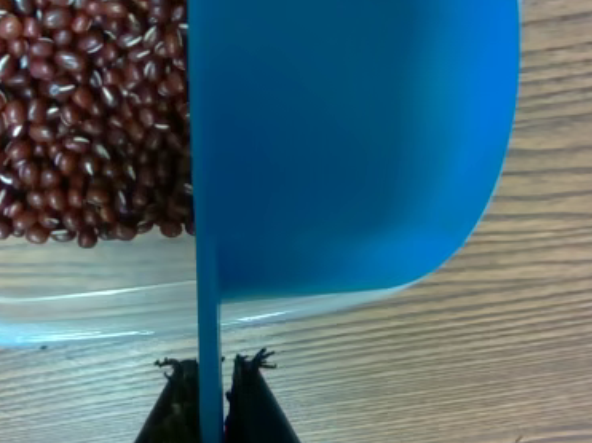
the point at 93,222 depth (from camera) ... 0.151 m.
camera depth of the point at 315,405 ... 0.249 m.
depth reading for the point at 410,317 ... 0.236 m.
the point at 146,176 camera range ... 0.153 m.
